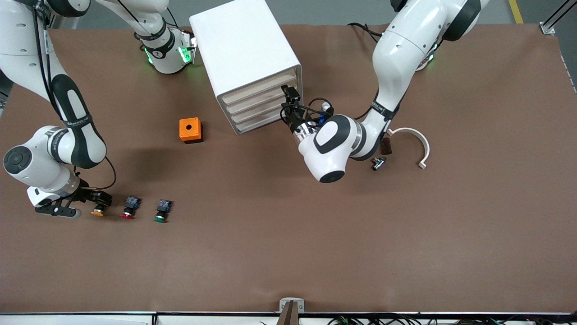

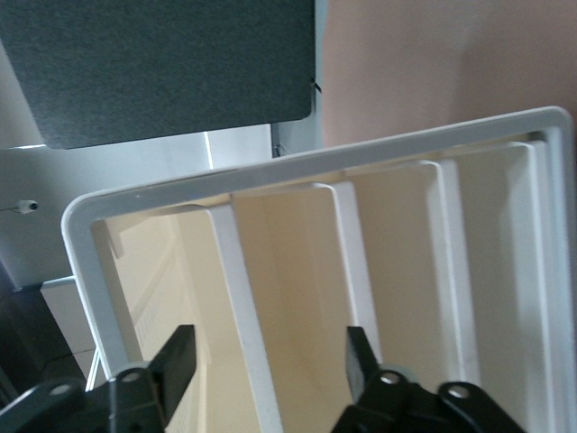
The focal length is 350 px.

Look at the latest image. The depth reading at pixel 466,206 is 0.230 metres.
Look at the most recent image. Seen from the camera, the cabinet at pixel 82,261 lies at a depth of 0.159 metres.
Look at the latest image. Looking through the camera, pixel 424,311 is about 0.245 metres away.
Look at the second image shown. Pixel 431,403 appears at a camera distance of 0.107 metres.
